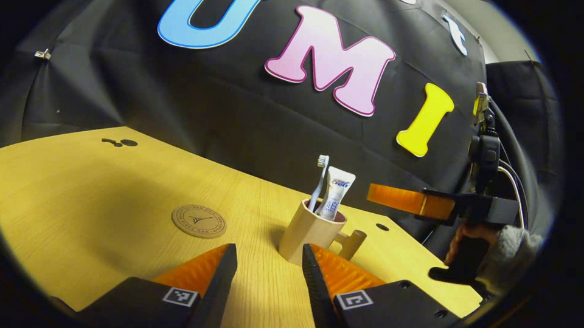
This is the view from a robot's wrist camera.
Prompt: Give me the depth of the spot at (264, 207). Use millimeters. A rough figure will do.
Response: about 433mm

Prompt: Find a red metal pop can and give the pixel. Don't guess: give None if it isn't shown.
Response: None

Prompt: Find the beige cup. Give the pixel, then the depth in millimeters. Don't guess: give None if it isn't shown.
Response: (306, 232), 267mm

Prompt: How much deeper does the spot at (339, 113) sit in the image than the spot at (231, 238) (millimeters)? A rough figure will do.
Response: about 282mm

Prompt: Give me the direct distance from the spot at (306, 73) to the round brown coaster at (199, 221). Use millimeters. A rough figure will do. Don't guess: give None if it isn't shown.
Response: about 488mm

